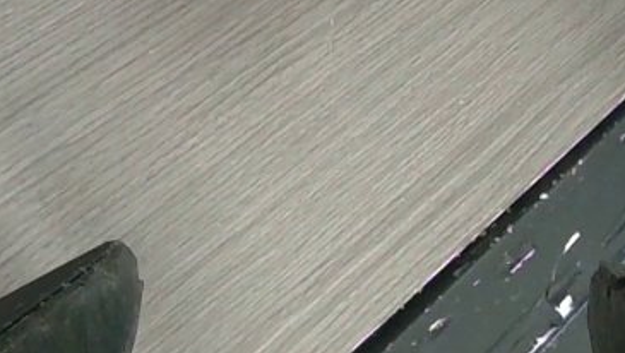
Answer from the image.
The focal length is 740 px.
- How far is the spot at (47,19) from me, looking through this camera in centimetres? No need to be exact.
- approx. 29 centimetres
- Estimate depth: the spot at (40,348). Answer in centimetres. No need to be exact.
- approx. 11 centimetres
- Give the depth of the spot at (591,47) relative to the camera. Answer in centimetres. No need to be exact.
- approx. 39 centimetres
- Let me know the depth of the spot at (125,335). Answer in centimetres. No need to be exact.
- approx. 14 centimetres
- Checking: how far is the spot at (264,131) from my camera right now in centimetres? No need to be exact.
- approx. 32 centimetres
